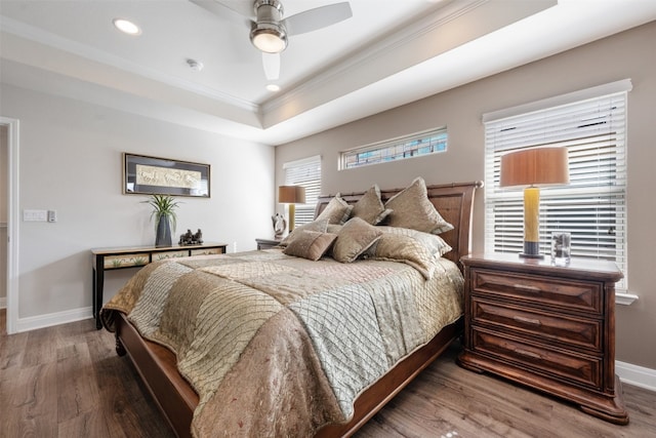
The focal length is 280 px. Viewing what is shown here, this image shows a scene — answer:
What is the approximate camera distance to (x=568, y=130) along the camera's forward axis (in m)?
2.22

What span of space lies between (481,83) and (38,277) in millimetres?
4968

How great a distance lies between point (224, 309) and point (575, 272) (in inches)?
78.6

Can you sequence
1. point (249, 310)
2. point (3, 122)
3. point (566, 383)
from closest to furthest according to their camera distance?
point (249, 310), point (566, 383), point (3, 122)

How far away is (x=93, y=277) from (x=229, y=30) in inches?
122

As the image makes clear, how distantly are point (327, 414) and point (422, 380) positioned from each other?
3.84 feet

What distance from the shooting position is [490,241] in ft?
8.63

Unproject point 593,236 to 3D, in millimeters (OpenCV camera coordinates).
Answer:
(2029, 133, 2111)

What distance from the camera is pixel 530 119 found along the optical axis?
2398 millimetres

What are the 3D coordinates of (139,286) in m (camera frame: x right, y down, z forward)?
(-1.40, 0.50, 2.06)

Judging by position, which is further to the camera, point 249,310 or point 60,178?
point 60,178

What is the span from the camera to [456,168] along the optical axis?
2812 mm

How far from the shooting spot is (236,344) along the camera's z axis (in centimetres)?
105

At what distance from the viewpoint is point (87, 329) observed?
114 inches

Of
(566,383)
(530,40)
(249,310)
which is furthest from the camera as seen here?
(530,40)

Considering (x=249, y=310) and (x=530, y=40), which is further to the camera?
(x=530, y=40)

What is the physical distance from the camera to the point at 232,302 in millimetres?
1229

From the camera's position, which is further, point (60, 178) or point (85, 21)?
point (60, 178)

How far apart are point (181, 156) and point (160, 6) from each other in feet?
6.95

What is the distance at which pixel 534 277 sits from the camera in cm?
183

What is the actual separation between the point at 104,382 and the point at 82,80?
270 cm

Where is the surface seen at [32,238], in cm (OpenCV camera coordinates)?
(-312, 21, 292)

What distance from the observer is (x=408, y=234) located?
239 cm
